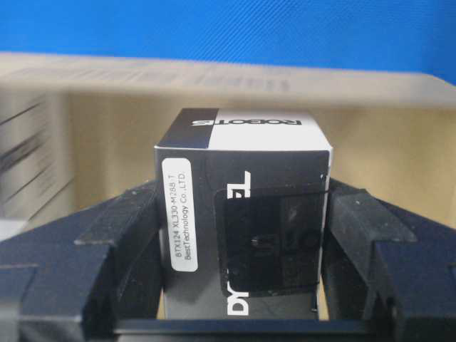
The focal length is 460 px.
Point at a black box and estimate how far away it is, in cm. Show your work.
Pixel: (243, 176)
Endpoints: (162, 213), (324, 213)
Span in the image = 324 - 162 = 162 px
Actual span ~ 4.4 cm
Distance = focal length * actual span / span in the image = 460 * 4.4 / 162 = 12.5 cm
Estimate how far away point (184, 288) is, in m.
0.134
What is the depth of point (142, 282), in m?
0.124
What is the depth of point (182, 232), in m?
0.127
